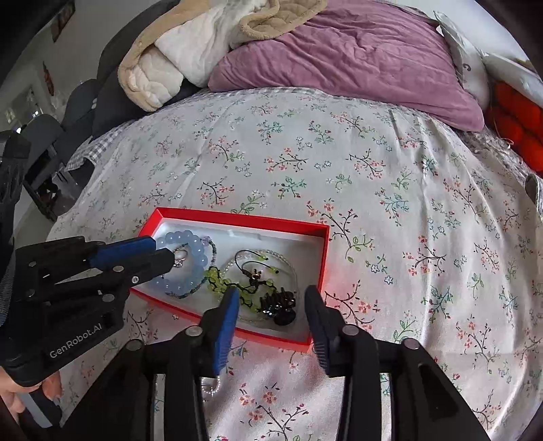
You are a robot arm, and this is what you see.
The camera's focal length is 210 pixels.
Calculate the distance from the point at (304, 72) to the point at (204, 289). (Unit: centimetres) A rough figure will do.
54
Calculate the distance from the point at (401, 270) to the point at (391, 78). (Unit: centimetres) A rough figure will do.
48
Calculate the distance from the point at (364, 216) to the point at (101, 322). (Unit: centimetres) A rough figure will do.
24
Tell me how far into the scene the point at (401, 270) sits, measured from the camera. (Unit: centimetres) A rough figure will do.
18
whether the point at (101, 322) is farther from the viewer than the point at (364, 216)
True or false?
False
Find the depth of the point at (310, 61). (Unit: centimetres) A rough figure will do.
39
Checking: how far is the point at (304, 72) from my camera right now, in centimetres? A rough figure will do.
40
what depth is the point at (204, 289) at
(Unit: centimetres) A rough figure will do.
16
